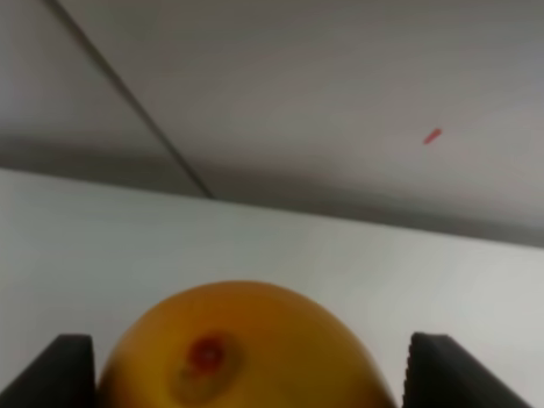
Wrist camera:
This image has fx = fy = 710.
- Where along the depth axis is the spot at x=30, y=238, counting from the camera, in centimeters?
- about 22.3 cm
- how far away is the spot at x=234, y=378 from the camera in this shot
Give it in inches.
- about 4.0 in
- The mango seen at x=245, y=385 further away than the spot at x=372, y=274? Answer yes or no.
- no
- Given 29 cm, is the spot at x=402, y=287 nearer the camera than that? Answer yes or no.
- yes
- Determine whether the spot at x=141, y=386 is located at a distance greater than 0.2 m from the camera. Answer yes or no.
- no
